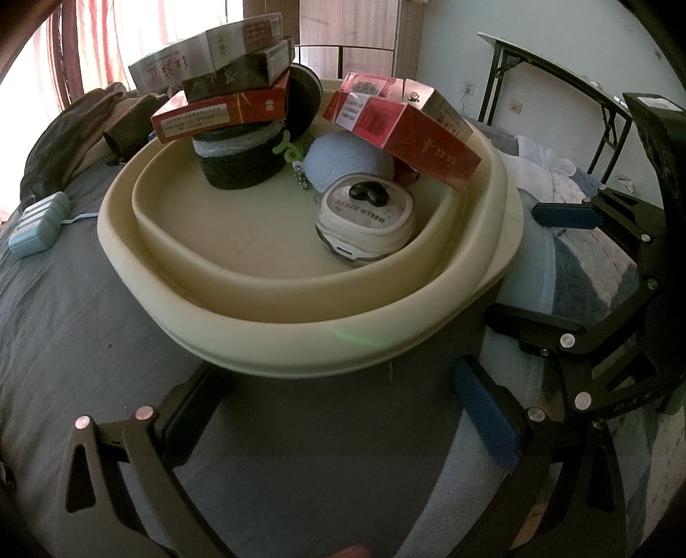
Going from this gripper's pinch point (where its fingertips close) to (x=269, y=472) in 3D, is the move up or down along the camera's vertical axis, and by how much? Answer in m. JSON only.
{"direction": "down", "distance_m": 0.047}

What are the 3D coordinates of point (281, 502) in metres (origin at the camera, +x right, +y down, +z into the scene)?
(-0.025, 0.093, 0.083)

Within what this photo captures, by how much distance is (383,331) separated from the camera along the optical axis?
78mm

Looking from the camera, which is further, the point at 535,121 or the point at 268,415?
the point at 535,121

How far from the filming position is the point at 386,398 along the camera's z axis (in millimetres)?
114

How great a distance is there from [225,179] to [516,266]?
0.703ft

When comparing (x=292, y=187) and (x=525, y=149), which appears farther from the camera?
(x=525, y=149)

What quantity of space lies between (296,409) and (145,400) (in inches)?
3.42

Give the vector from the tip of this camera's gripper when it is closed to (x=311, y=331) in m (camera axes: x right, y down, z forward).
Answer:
(-0.008, -0.022, -0.055)

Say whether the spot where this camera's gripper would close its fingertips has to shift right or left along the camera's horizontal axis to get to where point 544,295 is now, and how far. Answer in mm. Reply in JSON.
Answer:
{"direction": "right", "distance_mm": 142}

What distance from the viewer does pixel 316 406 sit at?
111 mm

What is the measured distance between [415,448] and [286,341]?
0.260 feet

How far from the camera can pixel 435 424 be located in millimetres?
105

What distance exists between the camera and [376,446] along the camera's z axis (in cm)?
10.0

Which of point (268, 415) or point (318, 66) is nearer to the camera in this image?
point (268, 415)

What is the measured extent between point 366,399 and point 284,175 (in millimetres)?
158

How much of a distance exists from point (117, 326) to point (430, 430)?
7.79 inches

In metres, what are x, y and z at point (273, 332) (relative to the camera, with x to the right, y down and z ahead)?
(-0.019, 0.013, 0.075)

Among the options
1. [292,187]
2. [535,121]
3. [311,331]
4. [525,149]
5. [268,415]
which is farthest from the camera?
[535,121]

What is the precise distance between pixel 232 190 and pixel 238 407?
14.4 cm

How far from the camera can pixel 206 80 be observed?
104 mm

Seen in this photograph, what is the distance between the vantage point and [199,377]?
9.3 centimetres

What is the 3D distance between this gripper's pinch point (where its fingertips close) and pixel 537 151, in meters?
0.417

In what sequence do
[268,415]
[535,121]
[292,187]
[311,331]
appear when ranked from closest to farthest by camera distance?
[311,331] < [268,415] < [292,187] < [535,121]

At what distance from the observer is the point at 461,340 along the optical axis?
5.10 inches

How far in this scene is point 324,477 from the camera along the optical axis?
0.299ft

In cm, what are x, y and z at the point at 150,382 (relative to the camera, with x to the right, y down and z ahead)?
(-10.5, 5.3, 11.1)
